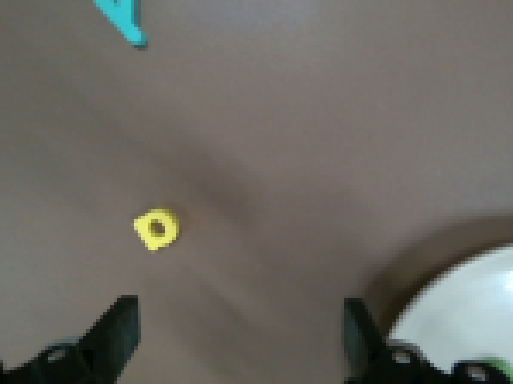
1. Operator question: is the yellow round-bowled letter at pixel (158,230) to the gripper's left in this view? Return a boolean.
True
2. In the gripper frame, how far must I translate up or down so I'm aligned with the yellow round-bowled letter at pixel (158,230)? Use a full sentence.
In the wrist view, the vertical jog that puts the tool tip in line with the yellow round-bowled letter at pixel (158,230) is 1.9 cm up.
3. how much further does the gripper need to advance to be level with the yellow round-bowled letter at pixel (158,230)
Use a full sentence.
Only counting the approach direction, the yellow round-bowled letter at pixel (158,230) is forward of the fingertip plane by 7.1 cm.
